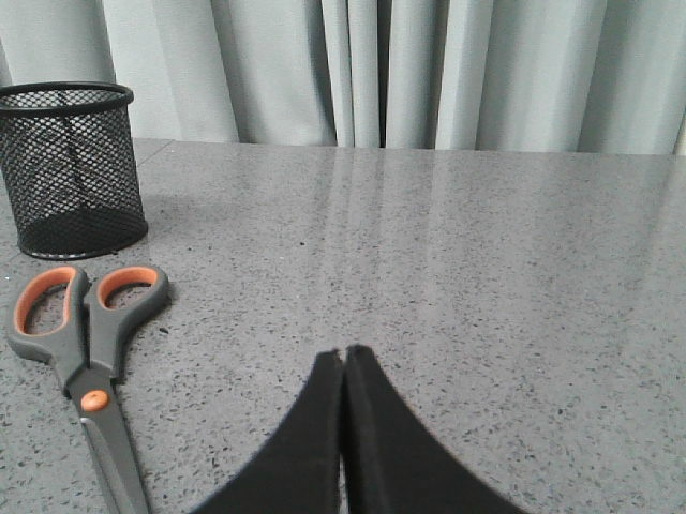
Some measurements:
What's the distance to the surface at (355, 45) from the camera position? ~564 millimetres
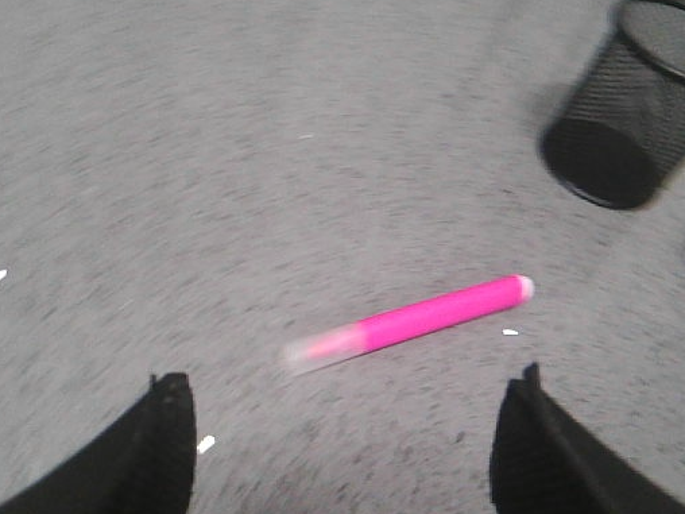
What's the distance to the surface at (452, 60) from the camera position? ~463 millimetres
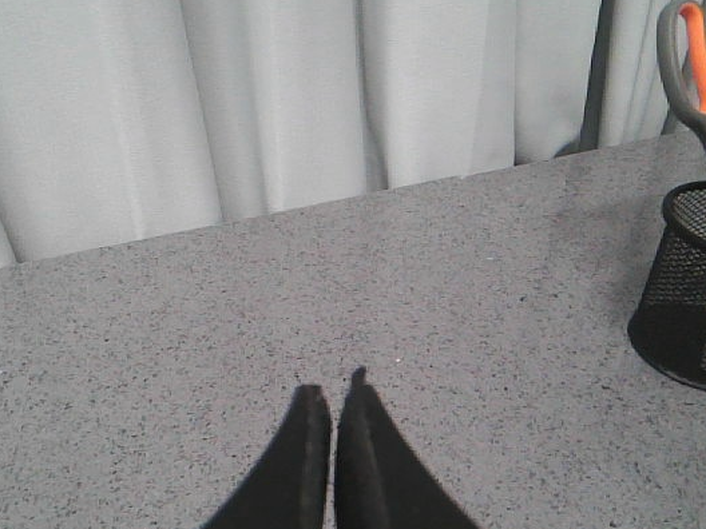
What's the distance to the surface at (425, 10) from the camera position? ~513 millimetres
